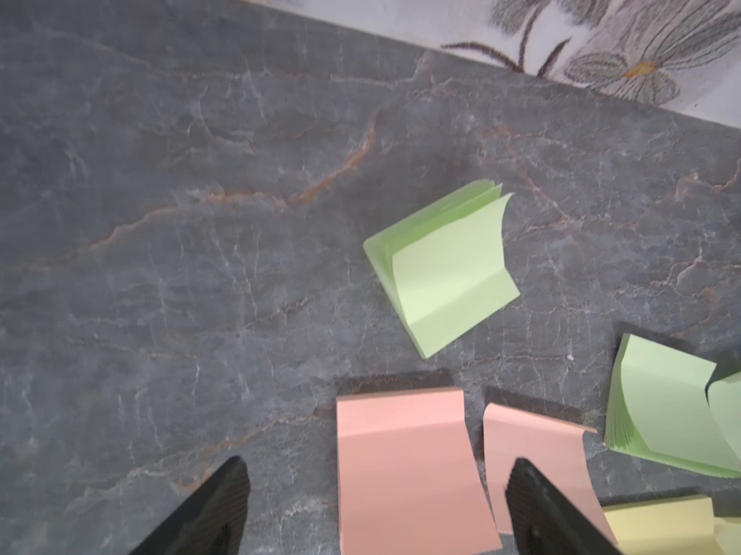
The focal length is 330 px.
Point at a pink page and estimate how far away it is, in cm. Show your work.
Pixel: (410, 490)
Edge pixels: (338, 490), (475, 462)
Size in the image = √((475 - 338)² + (490 - 462)²) = 140 px
Actual size ≈ 7.4 cm
Distance = focal length · actual size / size in the image = 330 · 7.4 / 140 = 17.4 cm
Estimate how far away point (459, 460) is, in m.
0.18
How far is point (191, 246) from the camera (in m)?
0.18
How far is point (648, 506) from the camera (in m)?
0.22
